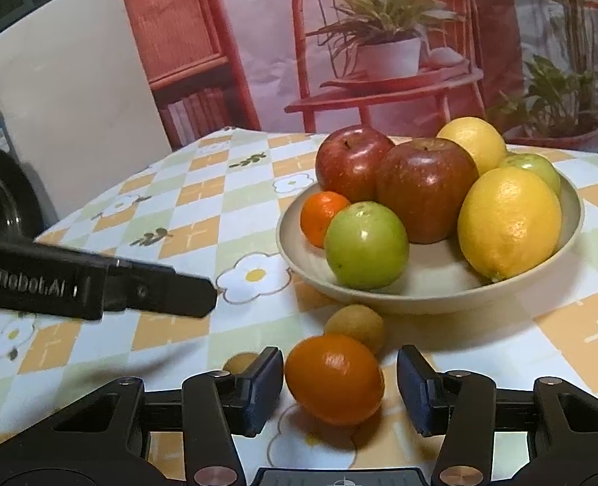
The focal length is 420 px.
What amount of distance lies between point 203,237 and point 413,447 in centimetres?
25.6

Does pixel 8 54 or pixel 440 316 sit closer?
pixel 440 316

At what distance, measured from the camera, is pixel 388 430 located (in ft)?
0.505

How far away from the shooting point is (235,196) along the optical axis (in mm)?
411

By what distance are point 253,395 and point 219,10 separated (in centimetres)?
86.2

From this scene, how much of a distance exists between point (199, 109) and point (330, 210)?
708 millimetres

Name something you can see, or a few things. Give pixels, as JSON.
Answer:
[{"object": "plate", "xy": [431, 296]}, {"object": "small brown fruit", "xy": [356, 325]}]

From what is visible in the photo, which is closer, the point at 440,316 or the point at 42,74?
the point at 440,316

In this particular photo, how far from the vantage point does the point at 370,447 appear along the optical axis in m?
0.150

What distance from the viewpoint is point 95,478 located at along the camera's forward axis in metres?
0.053

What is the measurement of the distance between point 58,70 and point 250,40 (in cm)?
70.8

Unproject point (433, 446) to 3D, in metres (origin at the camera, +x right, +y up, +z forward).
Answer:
(0.051, -0.079, 0.142)

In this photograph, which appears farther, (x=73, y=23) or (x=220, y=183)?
(x=73, y=23)

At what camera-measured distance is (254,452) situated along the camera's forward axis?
0.162 metres

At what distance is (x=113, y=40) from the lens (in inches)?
41.01

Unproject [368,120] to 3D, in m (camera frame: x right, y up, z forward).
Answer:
(0.152, 0.277, 0.905)

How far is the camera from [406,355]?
11.9 centimetres

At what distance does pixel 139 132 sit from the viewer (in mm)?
1183
